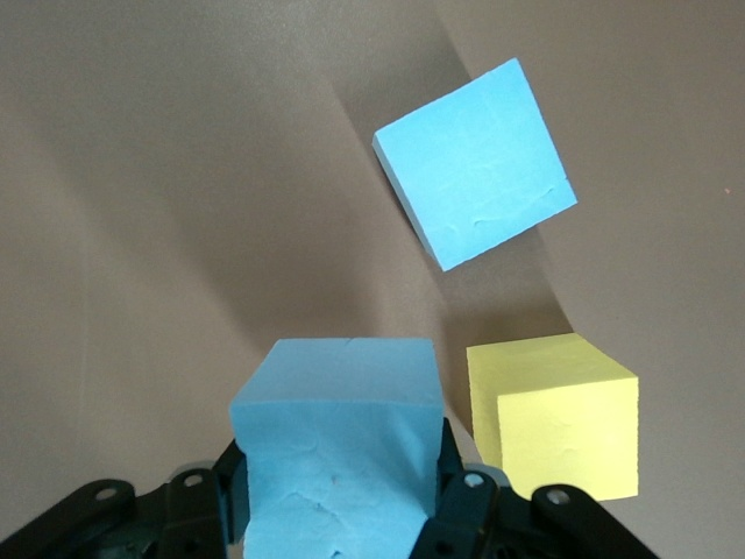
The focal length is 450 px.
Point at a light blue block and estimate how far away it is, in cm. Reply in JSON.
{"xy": [472, 163], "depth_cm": 17.3}
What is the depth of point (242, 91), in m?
0.220
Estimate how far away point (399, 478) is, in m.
0.129
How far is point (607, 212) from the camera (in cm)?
23.7
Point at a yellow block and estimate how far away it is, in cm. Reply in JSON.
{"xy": [554, 404], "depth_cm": 19.4}
